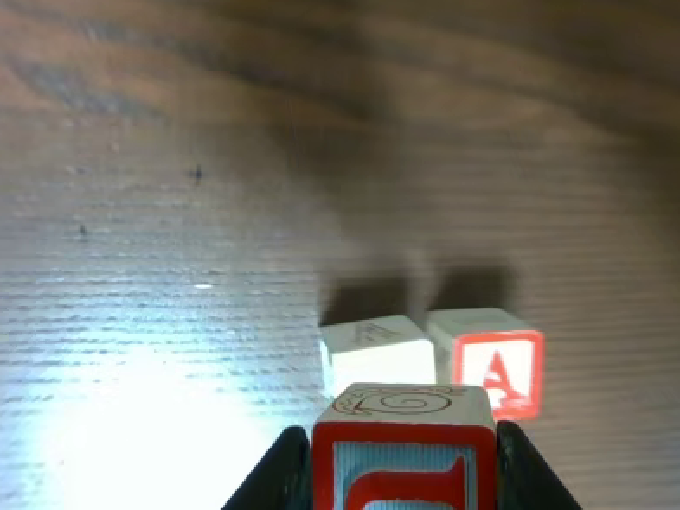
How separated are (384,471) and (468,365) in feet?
0.325

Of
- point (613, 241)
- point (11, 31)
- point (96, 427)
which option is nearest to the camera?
point (11, 31)

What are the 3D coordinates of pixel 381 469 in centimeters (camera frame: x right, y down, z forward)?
(0.6, 3.1, 7.9)

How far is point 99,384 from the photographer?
183mm

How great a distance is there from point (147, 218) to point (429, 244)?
0.302 feet

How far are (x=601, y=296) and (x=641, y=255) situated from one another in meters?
0.023

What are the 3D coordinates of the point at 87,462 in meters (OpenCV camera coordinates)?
(-0.081, 0.067, 0.186)

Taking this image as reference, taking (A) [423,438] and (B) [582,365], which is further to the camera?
(B) [582,365]

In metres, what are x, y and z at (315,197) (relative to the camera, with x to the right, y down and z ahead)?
(-0.007, -0.019, 0.186)

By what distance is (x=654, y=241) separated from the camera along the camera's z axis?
0.212 m

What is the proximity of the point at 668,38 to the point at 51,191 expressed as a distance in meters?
0.217

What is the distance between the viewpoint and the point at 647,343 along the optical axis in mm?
219

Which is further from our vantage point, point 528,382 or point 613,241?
point 613,241

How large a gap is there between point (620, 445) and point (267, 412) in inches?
5.86

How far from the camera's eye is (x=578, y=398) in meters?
0.217

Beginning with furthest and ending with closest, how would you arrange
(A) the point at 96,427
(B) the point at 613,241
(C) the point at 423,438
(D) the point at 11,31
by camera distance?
(B) the point at 613,241
(A) the point at 96,427
(D) the point at 11,31
(C) the point at 423,438

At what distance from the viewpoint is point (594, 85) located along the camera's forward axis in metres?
0.197

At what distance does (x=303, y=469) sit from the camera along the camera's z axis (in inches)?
3.34

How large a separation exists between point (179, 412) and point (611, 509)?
18.5 centimetres

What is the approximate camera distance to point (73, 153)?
6.74 inches

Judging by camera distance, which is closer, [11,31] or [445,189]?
[11,31]

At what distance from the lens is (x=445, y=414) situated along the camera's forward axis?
8.6 cm

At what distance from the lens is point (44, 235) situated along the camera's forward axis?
173 mm
